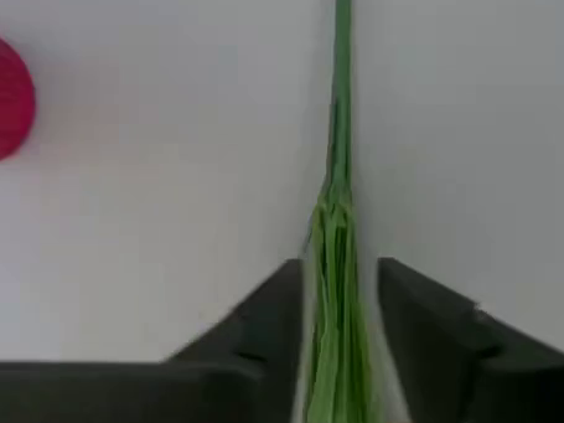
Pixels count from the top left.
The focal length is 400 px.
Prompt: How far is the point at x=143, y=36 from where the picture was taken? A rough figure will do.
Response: 17 cm

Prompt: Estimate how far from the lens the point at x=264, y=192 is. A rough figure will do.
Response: 17 cm

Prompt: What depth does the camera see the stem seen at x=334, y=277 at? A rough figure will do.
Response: 15 cm

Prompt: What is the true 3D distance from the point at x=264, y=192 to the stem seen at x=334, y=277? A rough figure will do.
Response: 5 cm

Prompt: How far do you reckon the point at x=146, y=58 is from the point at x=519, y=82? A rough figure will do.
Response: 15 cm

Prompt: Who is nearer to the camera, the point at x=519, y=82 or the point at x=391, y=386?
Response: The point at x=519, y=82

